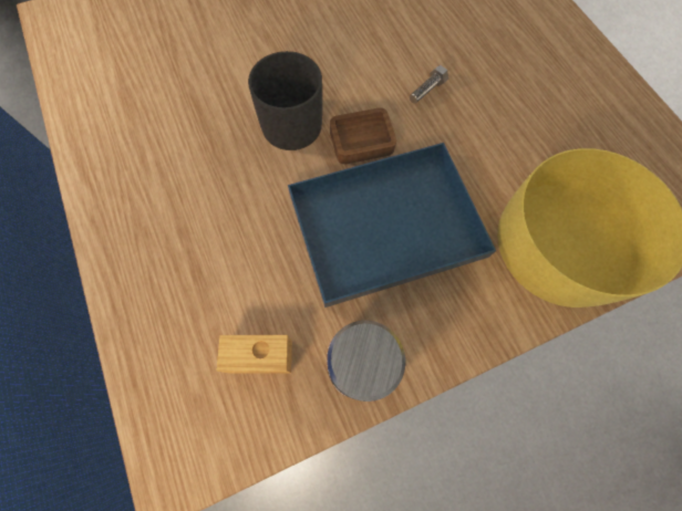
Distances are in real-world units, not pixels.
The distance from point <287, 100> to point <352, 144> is 0.127 m.
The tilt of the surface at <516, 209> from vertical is 0 degrees.
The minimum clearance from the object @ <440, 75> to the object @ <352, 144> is 0.050 m.
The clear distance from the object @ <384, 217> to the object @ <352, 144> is 0.017 m.
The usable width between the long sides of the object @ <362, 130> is 0.053 m.
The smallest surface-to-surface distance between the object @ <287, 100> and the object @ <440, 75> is 0.136 m.
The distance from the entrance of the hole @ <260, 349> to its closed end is 0.008 m.
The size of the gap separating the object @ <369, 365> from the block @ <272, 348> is 0.043 m.
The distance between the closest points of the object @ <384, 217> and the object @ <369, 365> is 0.043 m.
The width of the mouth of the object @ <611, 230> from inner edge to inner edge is 0.180 m.
